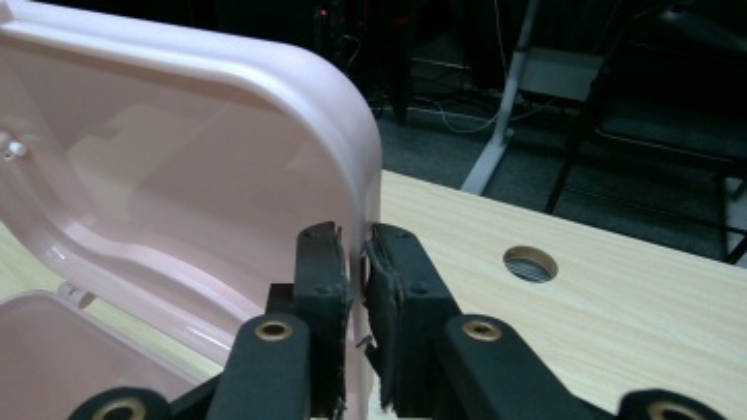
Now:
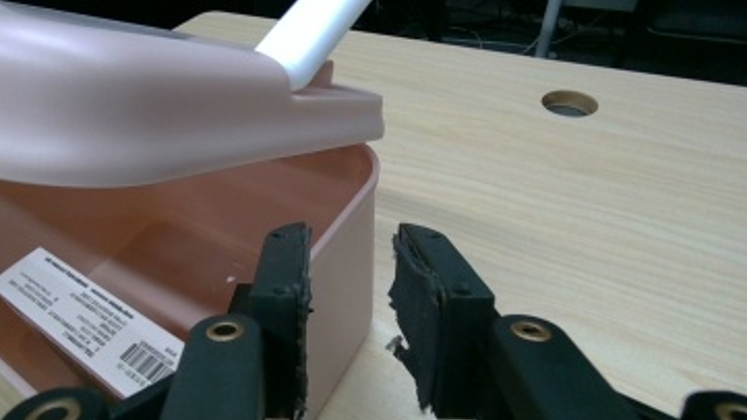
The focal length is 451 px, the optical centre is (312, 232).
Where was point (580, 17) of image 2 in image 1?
[535, 98]
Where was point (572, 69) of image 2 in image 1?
[532, 218]
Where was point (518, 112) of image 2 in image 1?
[481, 273]
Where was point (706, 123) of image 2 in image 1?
[660, 298]
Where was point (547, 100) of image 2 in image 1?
[508, 254]
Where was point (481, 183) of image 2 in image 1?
hidden
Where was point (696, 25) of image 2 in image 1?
[638, 131]
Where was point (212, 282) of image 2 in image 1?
out of view
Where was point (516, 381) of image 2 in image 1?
on the gripper
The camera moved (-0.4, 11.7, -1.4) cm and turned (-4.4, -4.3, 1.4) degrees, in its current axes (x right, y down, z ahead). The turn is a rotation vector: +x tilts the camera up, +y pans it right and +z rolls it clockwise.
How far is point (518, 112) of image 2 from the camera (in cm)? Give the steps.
Same point in image 1: (481, 273)
Lens distortion: small
With the camera's turn undone = (481, 273) rotated by (4.4, 4.3, -1.4) degrees = (521, 234)
Shift in y = 234 − 112 = 122 px
Pixels from centre = 234 − 232 = 2 px
Depth = (focal length × move down − pixels from centre × move ahead) / shift = (451 × 11.7 − 2 × (-1.4)) / 122 = (5276.7 − (-2.8)) / 122 = 5279.5 / 122 = 43.3 cm
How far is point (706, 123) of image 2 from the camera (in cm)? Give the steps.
Same point in image 1: (660, 298)
Lens distortion: small
With the camera's turn undone = (660, 298) rotated by (4.4, 4.3, -1.4) degrees = (716, 257)
Shift in y = 257 − 123 = 134 px
Pixels from centre = 257 − 232 = 25 px
Depth = (focal length × move down − pixels from centre × move ahead) / shift = (451 × 11.7 − 25 × (-1.4)) / 134 = (5276.7 − (-35)) / 134 = 5311.7 / 134 = 39.6 cm
